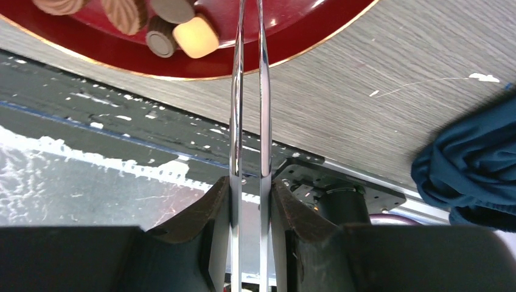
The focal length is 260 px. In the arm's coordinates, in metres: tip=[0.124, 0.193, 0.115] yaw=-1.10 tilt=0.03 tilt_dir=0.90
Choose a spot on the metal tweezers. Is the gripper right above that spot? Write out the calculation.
Metal tweezers: pixel (237, 79)
Going straight down, the gripper lands at: (252, 72)
Offset right in the image ≈ -0.006 m
Offset up in the image ≈ 0.050 m (measured parallel to the ground, though from here the point appears below the landing spot)
Image right, in the arm's axes = (cos(yaw), sin(yaw)) = (cos(-1.10), sin(-1.10)) = (0.454, -0.891)
Image up, in the arm's axes = (-sin(yaw), cos(yaw)) = (0.891, 0.454)
Move = offset right * image right + offset up * image up = -0.006 * (0.454, -0.891) + 0.050 * (0.891, 0.454) = (0.042, 0.028) m
New position = tip + move = (0.124, 0.193) + (0.042, 0.028) = (0.166, 0.221) m
Length of the move = sqrt(0.042^2 + 0.028^2) = 0.050 m
Lined up (within 0.02 m)? 0.050 >= 0.02, so no
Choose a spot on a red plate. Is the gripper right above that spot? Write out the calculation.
Red plate: pixel (303, 21)
Going straight down, the gripper lands at: (252, 72)
Offset right in the image ≈ 0.036 m
Offset up in the image ≈ 0.047 m
Image right, in the arm's axes = (cos(yaw), sin(yaw)) = (cos(-1.10), sin(-1.10)) = (0.454, -0.891)
Image up, in the arm's axes = (-sin(yaw), cos(yaw)) = (0.891, 0.454)
Move = offset right * image right + offset up * image up = 0.036 * (0.454, -0.891) + 0.047 * (0.891, 0.454) = (0.058, -0.011) m
New position = tip + move = (0.124, 0.193) + (0.058, -0.011) = (0.182, 0.182) m
Length of the move = sqrt(0.058^2 + (-0.011)^2) = 0.059 m
Lined up (within 0.02 m)? 0.059 >= 0.02, so no
